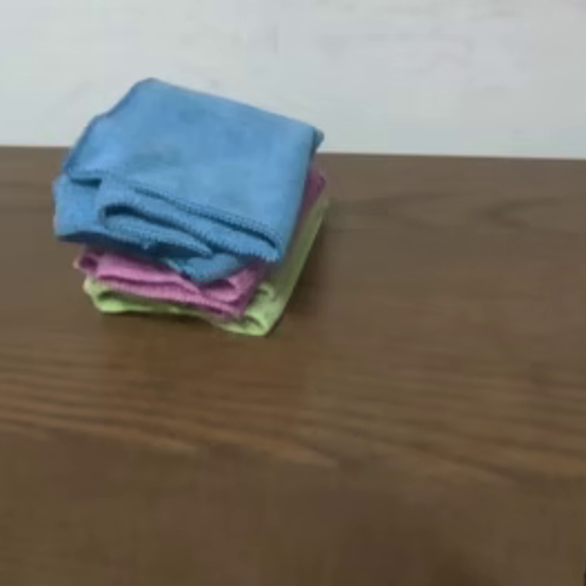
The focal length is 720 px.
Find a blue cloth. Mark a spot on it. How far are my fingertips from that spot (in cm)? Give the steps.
Where the fingertips would meet: at (244, 533), depth ≈ 9.5 cm
Blue cloth: at (180, 185), depth ≈ 37.7 cm
Forward = object depth - fingertip depth = 37.7 - 9.5 = 28.2 cm
Right of the fingertips ≈ -3.6 cm
Down from the fingertips ≈ -8.2 cm
Total distance = √(forward² + right² + down²) = √(28.2² + (-3.6)² + (-8.2)²) = 29.6 cm
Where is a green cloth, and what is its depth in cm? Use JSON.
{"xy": [258, 320], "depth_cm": 40.1}
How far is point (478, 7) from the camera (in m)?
0.58
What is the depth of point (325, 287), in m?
0.45
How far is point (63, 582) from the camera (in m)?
0.28
